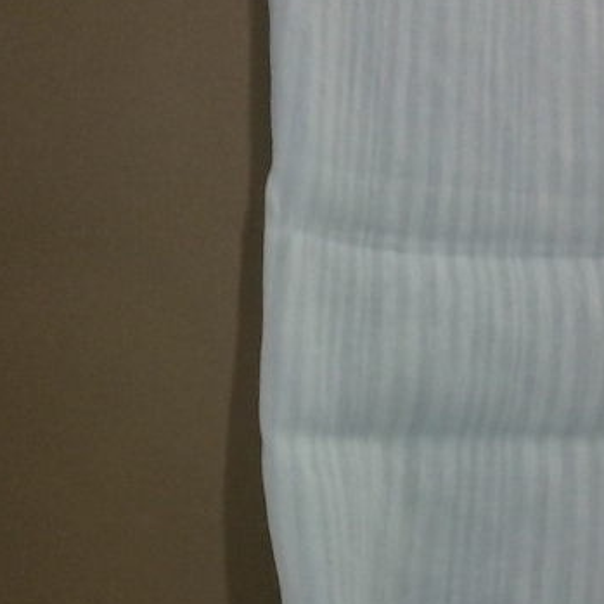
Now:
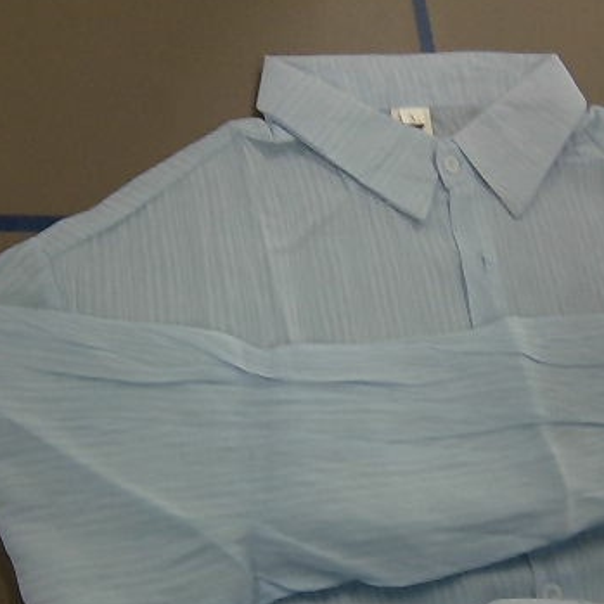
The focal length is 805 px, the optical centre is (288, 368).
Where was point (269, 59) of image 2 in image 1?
out of view
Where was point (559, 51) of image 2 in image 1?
out of view
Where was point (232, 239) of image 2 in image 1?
out of view
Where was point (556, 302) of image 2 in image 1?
out of view
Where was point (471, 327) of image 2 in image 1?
out of view
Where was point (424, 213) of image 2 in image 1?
out of view
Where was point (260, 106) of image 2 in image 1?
out of view
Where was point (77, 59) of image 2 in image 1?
out of view
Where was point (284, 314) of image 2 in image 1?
out of view
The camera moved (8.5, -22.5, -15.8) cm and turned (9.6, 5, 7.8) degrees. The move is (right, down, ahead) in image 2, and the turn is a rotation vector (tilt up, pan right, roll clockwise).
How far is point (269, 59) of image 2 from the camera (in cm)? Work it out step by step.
In image 1: out of view, so can't triangulate
Depth by eye ≈ 50.3 cm
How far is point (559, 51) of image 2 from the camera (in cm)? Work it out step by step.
In image 1: out of view, so can't triangulate
Depth by eye ≈ 54.7 cm
